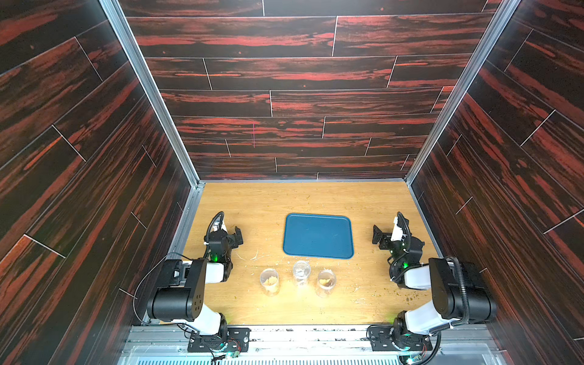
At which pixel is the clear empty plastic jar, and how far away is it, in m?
(301, 268), 0.866 m
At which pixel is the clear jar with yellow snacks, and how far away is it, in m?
(269, 277), 0.817 m
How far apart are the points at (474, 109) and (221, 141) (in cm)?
102.8
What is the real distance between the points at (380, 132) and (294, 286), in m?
0.764
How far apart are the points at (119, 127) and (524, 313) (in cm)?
135.0
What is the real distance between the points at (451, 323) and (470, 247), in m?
0.445
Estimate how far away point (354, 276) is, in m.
0.898
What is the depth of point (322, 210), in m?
1.103
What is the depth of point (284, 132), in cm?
100.9
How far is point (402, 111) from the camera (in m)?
0.945
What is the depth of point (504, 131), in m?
0.693
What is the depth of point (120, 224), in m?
0.727
